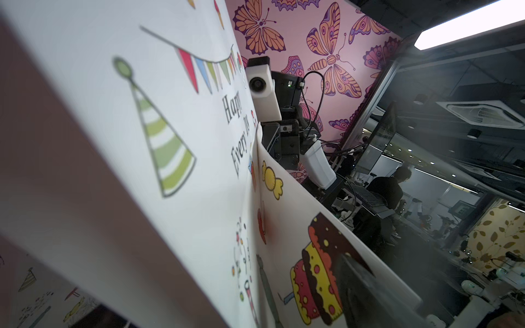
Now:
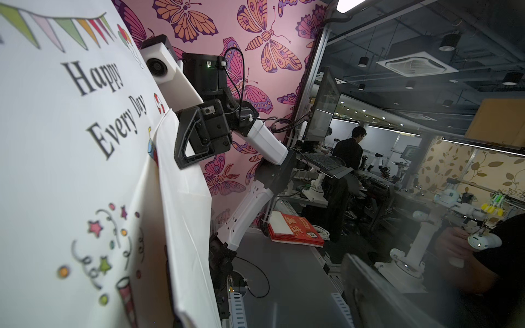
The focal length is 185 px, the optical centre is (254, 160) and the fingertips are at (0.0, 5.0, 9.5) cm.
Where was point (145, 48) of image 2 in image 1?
[249, 67]
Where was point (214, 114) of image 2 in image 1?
[290, 133]
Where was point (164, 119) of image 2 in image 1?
[256, 133]
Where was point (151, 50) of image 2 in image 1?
[257, 70]
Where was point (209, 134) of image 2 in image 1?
[281, 150]
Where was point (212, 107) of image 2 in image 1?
[290, 126]
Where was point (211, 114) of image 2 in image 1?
[287, 132]
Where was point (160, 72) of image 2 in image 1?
[258, 89]
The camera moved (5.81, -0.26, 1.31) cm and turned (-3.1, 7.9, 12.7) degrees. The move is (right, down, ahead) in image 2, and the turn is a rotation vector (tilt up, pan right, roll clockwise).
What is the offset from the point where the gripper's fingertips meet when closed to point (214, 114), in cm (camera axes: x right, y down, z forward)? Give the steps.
In image 1: (290, 133)
Lens distortion: small
Corrected for the turn = (290, 133) rotated by (3.1, -7.9, -12.7) degrees = (257, 119)
Shift in x = 257 - 214 = 43 px
Pixels from centre = 257 - 254 = 3 px
Depth = (focal length * move right - pixels from centre * move ahead) / shift = (185 * 5.81 - 3 * 1.31) / 43 = (1074.85 - 3.93) / 43 = 1070.92 / 43 = 24.9 cm
Right of the camera ~ -5.3 cm
Down from the camera ~ -5.8 cm
Offset = (right, down, depth) - fingertips = (-5.3, -5.8, 24.9) - (0.0, 5.0, 9.5) = (-5.3, -10.8, 15.4) cm
If I closed now, would that point be between the fingertips? no
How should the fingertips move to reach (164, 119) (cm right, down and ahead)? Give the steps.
In image 1: (256, 133)
Lens distortion: small
Corrected for the turn = (256, 133) rotated by (3.1, -7.9, -12.7) degrees = (223, 125)
Shift in x = 223 - 164 = 59 px
Pixels from centre = 223 - 254 = -31 px
Depth = (focal length * move right - pixels from centre * move ahead) / shift = (185 * 5.81 - (-31) * 1.31) / 59 = (1074.85 - (-40.61)) / 59 = 1115.46 / 59 = 18.9 cm
Right of the camera ~ -9.1 cm
Down from the camera ~ -3.9 cm
Offset = (right, down, depth) - fingertips = (-9.1, -3.9, 18.9) - (0.0, 5.0, 9.5) = (-9.1, -8.9, 9.4) cm
If I closed now, would that point be between the fingertips? no
